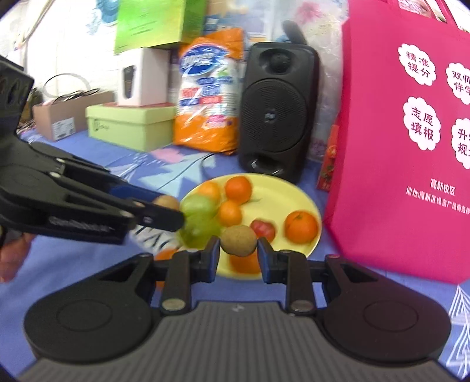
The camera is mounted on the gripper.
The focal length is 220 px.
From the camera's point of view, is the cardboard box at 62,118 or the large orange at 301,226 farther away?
The cardboard box.
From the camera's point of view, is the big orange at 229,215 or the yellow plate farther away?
The yellow plate.
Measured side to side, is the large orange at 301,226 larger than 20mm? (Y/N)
Y.
